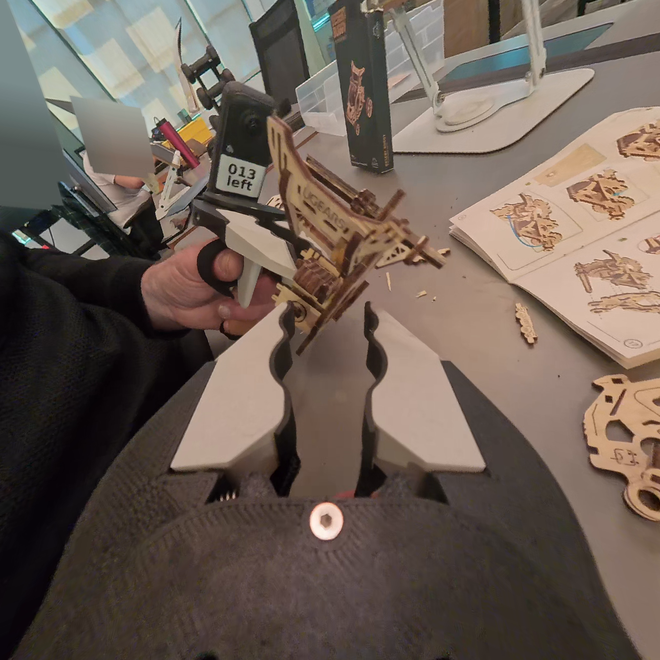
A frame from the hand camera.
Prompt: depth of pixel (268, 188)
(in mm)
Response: That's 625 mm.

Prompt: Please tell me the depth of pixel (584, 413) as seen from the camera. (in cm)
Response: Around 13.5 cm.

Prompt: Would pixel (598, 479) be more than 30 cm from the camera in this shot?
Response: Nope.

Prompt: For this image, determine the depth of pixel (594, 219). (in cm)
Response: Somewhere near 19.7 cm.

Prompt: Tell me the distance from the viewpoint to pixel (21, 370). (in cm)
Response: Its depth is about 16.9 cm.

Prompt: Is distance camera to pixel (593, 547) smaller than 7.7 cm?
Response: Nope.

